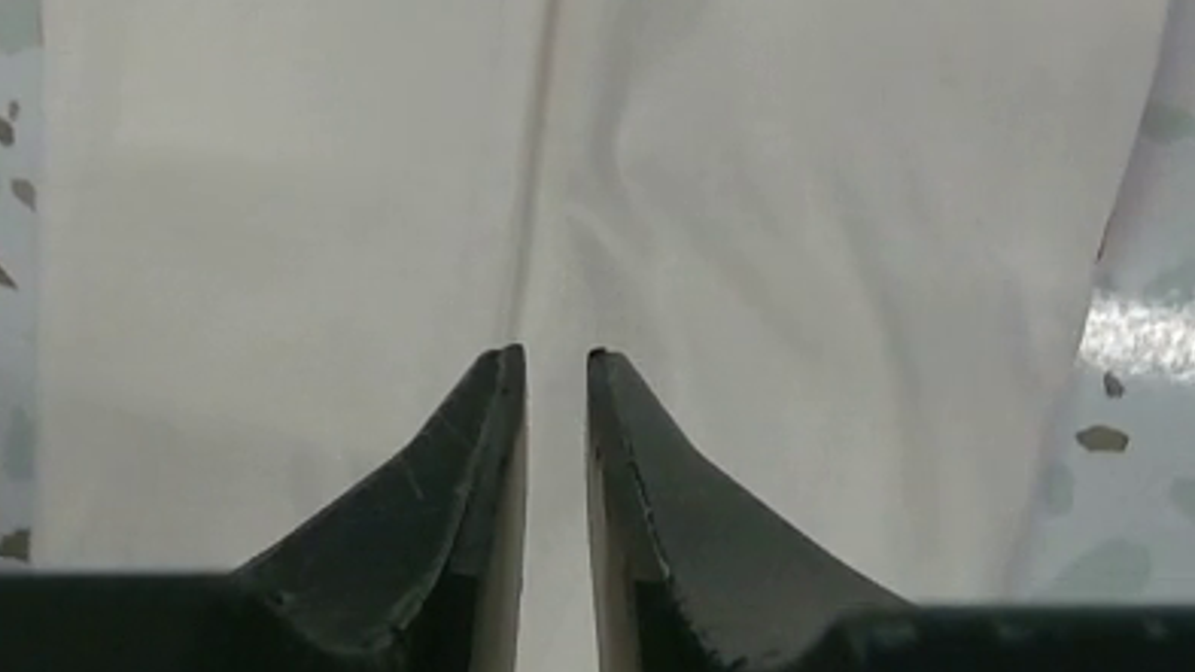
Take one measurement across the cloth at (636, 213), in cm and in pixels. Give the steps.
Real size ≈ 24.6 cm
Edge pixels: (45, 210), (1103, 217)
Size in pixels = √((1103 - 45)² + (217 - 210)²) = 1058 px
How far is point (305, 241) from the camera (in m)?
0.285
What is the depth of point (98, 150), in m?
0.293
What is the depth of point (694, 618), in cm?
6.8
